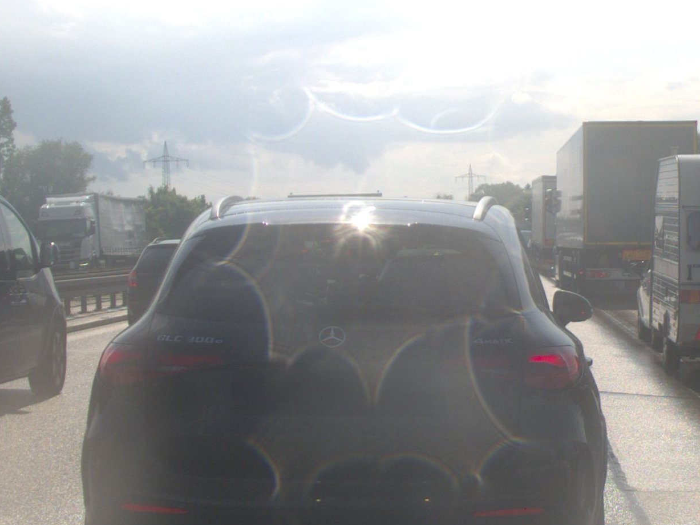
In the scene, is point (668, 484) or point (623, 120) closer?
point (668, 484)

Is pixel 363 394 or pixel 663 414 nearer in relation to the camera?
pixel 363 394

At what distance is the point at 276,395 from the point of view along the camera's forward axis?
20.7 ft

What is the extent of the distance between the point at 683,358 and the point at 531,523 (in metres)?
15.9

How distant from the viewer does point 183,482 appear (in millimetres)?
6255

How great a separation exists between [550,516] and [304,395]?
88cm

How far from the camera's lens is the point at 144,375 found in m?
6.32

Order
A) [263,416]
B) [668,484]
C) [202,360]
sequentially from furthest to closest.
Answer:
1. [668,484]
2. [202,360]
3. [263,416]

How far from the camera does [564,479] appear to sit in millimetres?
6251

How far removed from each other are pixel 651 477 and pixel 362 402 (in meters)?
6.31

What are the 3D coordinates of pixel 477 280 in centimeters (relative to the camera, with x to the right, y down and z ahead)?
(41, 6, 626)

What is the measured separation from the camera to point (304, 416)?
635 cm

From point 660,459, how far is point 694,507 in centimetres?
250

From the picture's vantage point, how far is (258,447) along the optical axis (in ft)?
20.9

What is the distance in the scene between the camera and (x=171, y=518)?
6289mm

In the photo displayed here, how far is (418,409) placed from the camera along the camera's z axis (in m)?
6.35

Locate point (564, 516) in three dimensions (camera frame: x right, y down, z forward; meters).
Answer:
(0.69, 0.81, 6.25)

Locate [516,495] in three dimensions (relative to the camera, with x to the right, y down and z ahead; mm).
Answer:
(528, 733, 6192)

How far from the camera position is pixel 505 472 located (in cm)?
628

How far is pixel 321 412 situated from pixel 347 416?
16cm

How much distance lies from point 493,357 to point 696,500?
5.32m

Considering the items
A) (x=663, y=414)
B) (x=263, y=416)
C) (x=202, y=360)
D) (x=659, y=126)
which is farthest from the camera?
(x=659, y=126)

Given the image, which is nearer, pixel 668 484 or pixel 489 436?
pixel 489 436
